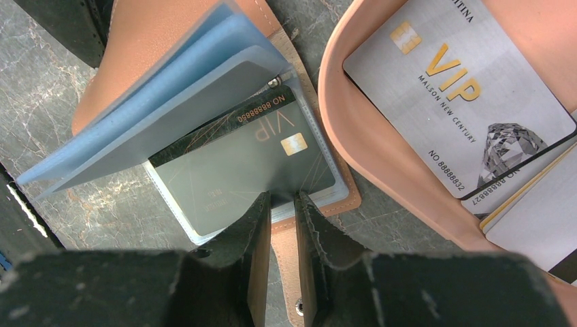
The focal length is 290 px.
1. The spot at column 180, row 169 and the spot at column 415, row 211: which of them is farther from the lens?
The spot at column 180, row 169.
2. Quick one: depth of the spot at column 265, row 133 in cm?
About 14.1 cm.
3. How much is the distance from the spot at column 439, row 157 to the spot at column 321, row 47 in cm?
About 7.4 cm.
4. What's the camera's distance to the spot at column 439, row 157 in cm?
About 13.5 cm.
